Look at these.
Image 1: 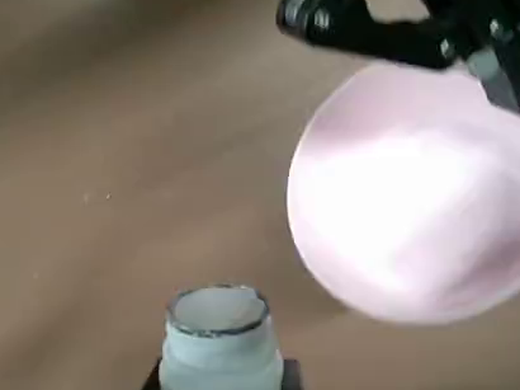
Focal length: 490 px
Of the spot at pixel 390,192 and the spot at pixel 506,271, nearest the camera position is the spot at pixel 506,271.
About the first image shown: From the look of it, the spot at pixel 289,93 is 469 millimeters from the camera.
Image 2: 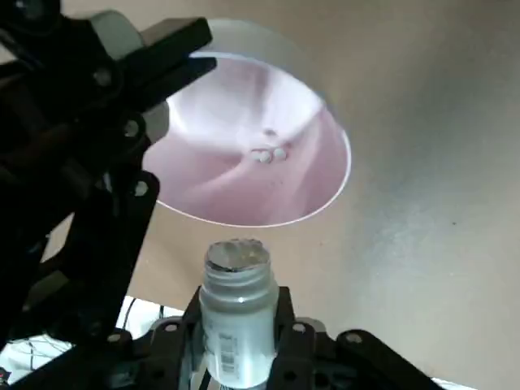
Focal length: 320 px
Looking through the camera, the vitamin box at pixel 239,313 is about 116 millimeters away.
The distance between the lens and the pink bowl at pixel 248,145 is 223 millimeters.
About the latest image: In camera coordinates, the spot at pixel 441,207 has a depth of 313 millimeters.
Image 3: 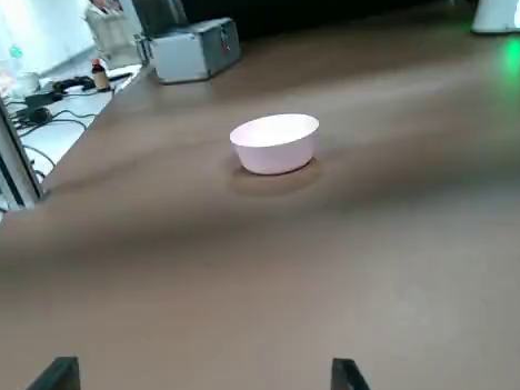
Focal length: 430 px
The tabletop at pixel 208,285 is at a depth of 387 millimeters.
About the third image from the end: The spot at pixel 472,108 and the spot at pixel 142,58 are 411 millimeters apart.
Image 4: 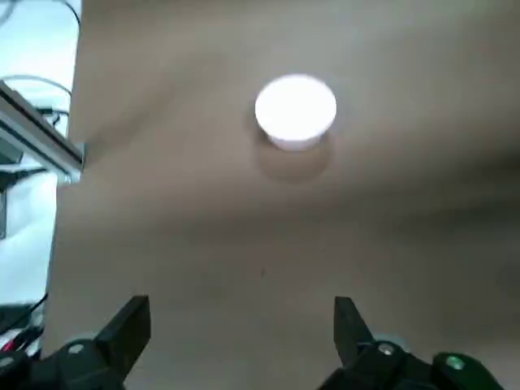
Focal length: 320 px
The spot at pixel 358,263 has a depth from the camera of 411 millimeters.
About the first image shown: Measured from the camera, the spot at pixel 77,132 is 534 millimeters away.
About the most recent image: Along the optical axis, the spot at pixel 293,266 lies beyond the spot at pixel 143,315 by 285 millimeters.
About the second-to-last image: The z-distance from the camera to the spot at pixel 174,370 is 303 millimeters.
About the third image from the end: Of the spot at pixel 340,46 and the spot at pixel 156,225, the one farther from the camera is the spot at pixel 156,225.
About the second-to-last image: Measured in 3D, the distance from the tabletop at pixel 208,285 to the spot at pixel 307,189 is 191 millimeters.
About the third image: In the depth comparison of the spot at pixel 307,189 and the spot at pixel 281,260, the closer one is the spot at pixel 281,260.
